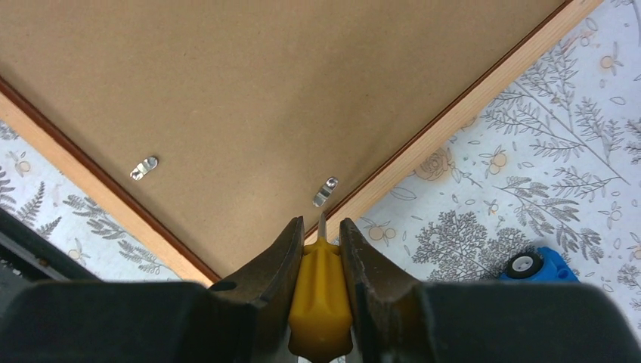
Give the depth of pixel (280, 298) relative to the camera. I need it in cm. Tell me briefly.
From the lens, pixel (280, 298) is about 6.0 cm away.
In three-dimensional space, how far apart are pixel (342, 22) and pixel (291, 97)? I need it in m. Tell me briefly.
The real-world distance between pixel (342, 22) and pixel (291, 97) is approximately 0.058 m.
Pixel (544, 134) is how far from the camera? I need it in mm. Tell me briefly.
The range from the camera to pixel (544, 134) is 237 mm.
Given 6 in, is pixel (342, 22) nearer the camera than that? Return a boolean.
false
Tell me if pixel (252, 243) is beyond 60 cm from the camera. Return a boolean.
false
